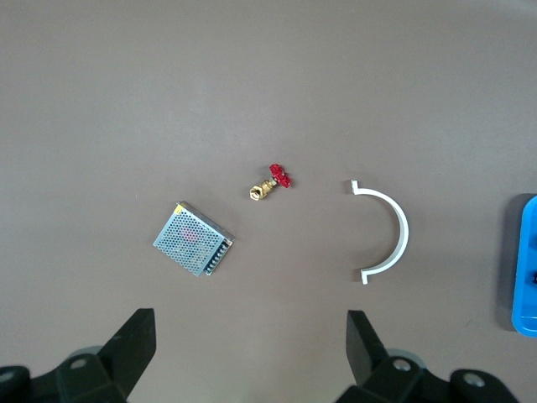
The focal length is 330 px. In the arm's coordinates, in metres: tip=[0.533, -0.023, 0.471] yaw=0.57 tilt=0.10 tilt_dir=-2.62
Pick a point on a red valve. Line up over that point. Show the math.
Red valve: at (280, 176)
Where the gripper would land: (290, 216)
Error right in the image: about -0.015 m
Error up in the image: about 0.077 m
Image right, in the arm's axes = (cos(yaw), sin(yaw)) = (cos(0.57), sin(0.57)) = (0.842, 0.540)
Image up, in the arm's axes = (-sin(yaw), cos(yaw)) = (-0.540, 0.842)
Move = error right * image right + error up * image up = -0.015 * (0.842, 0.540) + 0.077 * (-0.540, 0.842) = (-0.054, 0.057) m
New position = tip + move = (0.533, -0.023) + (-0.054, 0.057) = (0.479, 0.034) m
Length of the move = sqrt((-0.054)^2 + 0.057^2) = 0.079 m
Already lined up (within 0.02 m)? 0.079 >= 0.02, so no
